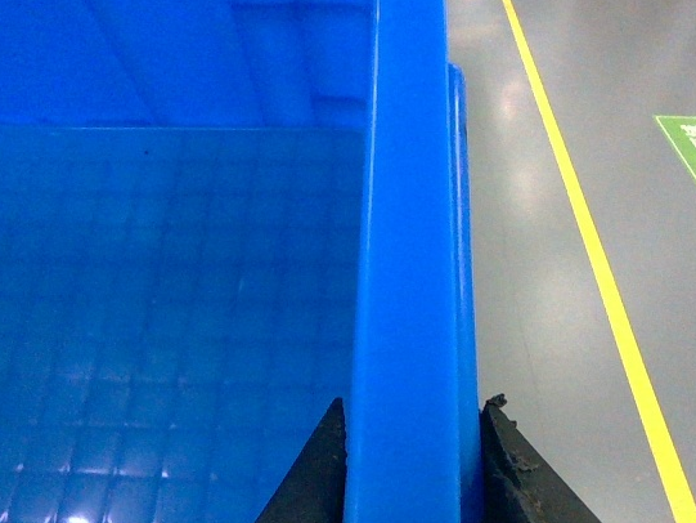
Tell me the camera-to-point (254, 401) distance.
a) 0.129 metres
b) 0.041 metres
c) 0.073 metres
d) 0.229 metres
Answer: d
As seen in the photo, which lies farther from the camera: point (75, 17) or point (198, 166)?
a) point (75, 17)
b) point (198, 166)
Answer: b
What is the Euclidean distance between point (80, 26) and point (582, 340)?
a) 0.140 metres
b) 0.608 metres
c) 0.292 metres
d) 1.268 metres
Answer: d
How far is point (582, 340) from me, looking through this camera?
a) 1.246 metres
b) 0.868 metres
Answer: a
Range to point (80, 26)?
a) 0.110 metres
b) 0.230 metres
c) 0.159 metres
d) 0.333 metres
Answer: b
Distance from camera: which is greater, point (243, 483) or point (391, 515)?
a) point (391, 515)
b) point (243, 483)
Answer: b
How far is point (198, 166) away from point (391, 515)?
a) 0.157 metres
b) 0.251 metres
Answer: b
